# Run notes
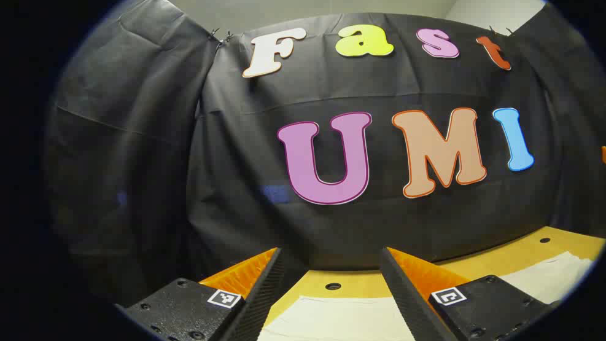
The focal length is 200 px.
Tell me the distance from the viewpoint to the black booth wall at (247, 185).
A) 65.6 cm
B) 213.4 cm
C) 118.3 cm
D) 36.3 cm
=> A) 65.6 cm
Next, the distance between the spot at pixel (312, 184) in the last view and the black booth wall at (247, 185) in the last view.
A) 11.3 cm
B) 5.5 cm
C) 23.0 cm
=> C) 23.0 cm
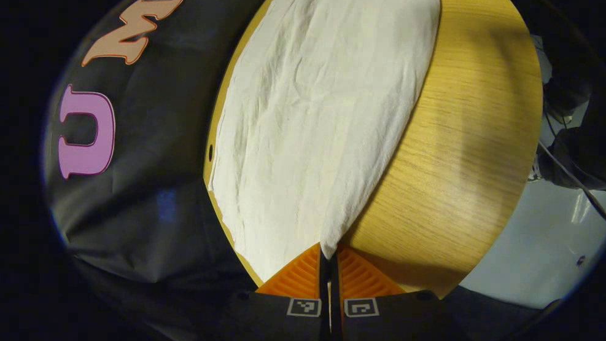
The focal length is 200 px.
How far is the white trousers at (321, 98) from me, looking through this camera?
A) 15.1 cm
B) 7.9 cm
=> A) 15.1 cm
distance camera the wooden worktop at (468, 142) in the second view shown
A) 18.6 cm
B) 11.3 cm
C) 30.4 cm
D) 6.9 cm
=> D) 6.9 cm
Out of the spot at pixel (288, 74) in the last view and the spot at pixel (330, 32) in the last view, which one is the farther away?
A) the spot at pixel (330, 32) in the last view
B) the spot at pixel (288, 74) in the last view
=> B) the spot at pixel (288, 74) in the last view
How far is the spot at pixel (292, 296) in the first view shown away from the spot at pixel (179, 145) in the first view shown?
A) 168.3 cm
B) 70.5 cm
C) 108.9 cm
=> B) 70.5 cm
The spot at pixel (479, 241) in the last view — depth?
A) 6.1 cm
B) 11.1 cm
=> A) 6.1 cm
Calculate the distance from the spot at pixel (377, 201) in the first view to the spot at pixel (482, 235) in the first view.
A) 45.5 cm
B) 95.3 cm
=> A) 45.5 cm
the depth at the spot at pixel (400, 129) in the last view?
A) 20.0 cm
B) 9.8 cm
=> B) 9.8 cm
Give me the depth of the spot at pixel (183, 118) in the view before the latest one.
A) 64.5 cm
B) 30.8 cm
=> A) 64.5 cm
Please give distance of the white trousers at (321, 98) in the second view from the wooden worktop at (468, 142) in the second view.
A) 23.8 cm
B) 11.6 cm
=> B) 11.6 cm
